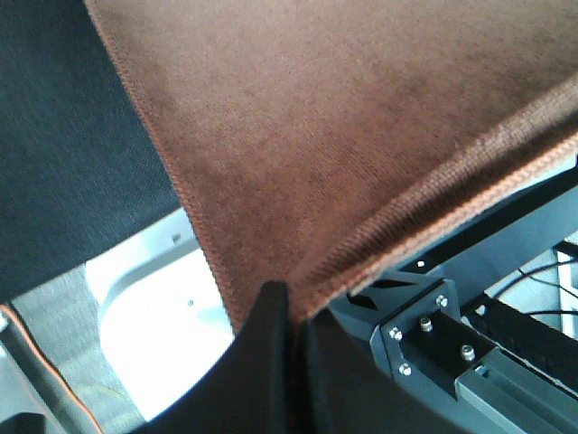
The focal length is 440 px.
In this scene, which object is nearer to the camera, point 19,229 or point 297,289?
point 297,289

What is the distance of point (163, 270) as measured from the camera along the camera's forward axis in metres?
0.499

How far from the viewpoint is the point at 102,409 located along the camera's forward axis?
1107mm

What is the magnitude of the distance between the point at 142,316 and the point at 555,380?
42.1cm

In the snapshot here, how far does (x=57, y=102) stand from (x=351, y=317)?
0.276 meters

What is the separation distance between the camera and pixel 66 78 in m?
0.239

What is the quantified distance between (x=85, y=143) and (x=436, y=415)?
23.8cm

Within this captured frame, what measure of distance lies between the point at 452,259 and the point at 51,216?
36.5 cm

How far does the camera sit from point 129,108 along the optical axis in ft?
0.845

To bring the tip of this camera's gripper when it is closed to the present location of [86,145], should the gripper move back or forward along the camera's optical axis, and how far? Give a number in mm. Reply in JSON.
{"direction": "forward", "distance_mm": 130}

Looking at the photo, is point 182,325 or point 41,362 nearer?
point 182,325

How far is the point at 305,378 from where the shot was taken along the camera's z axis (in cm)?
7.7

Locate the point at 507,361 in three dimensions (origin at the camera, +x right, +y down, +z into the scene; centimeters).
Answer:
(15.5, 11.6, 31.8)

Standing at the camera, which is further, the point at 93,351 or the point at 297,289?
the point at 93,351

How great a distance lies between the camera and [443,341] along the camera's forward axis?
342mm

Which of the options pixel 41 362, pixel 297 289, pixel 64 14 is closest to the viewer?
pixel 297 289

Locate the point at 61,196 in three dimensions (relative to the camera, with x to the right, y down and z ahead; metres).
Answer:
(-0.126, 0.000, 0.252)

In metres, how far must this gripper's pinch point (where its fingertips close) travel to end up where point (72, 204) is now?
0.184

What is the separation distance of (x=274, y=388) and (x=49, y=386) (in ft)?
3.839

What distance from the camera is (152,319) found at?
1.652 ft

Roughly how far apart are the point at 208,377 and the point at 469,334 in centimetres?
31.4

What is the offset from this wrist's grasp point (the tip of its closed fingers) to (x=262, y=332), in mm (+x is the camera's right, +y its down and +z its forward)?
(-5, -5, -32)

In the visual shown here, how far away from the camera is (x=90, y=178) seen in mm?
256

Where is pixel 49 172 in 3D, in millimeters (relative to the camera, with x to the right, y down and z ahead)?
(-130, -14, 246)

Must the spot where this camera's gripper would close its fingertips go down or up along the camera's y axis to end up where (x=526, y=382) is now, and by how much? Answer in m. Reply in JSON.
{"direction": "down", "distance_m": 0.091}

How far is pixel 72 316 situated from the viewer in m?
1.024

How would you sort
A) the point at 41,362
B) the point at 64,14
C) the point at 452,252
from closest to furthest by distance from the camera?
1. the point at 64,14
2. the point at 452,252
3. the point at 41,362
